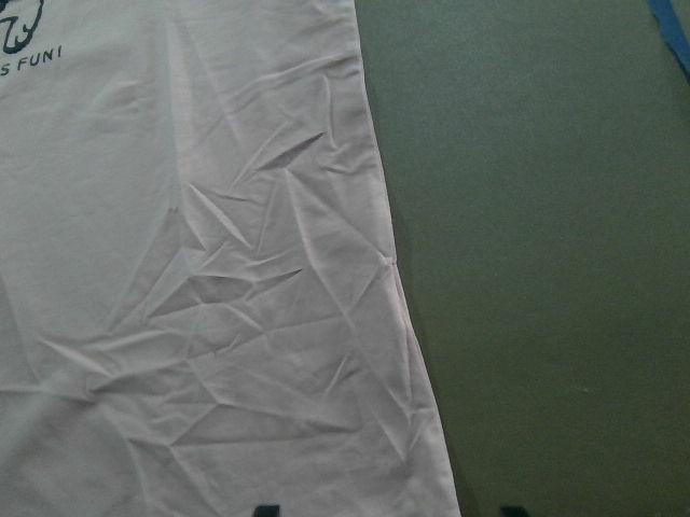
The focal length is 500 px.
the surface at column 589, row 358 or the surface at column 164, row 192 in front ... The surface at column 589, row 358
closer: the surface at column 595, row 377 or the surface at column 288, row 93 ... The surface at column 595, row 377
depth at the surface at column 369, row 152 ... 25.6 cm
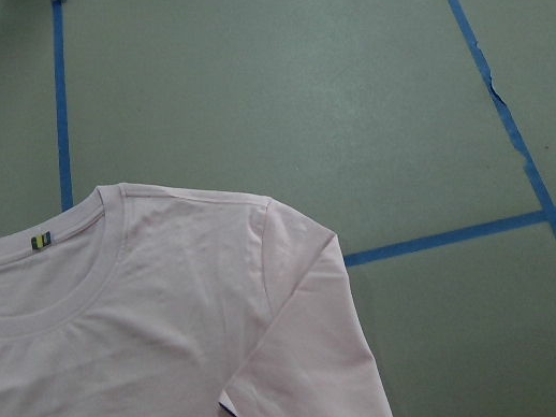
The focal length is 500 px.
the surface at column 32, row 65 or the surface at column 464, row 345 in front ... The surface at column 464, row 345
depth at the surface at column 196, row 137 ... 45.5 cm
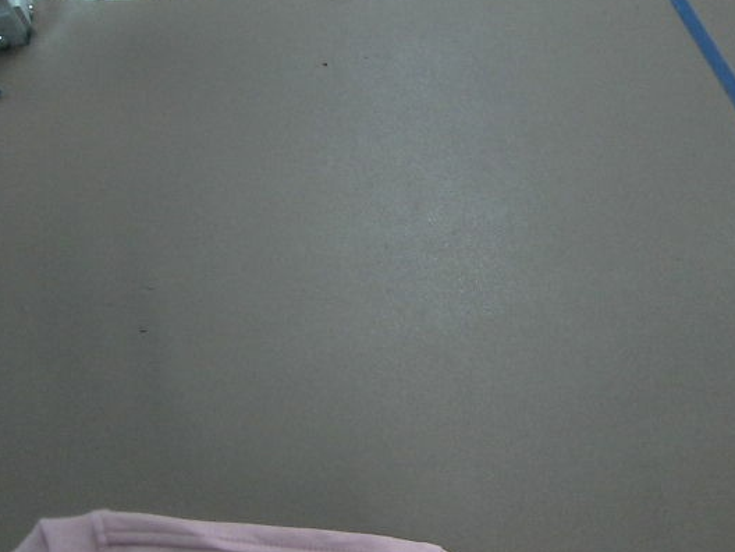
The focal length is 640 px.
depth at the surface at column 330, row 407 ... 27.5 cm
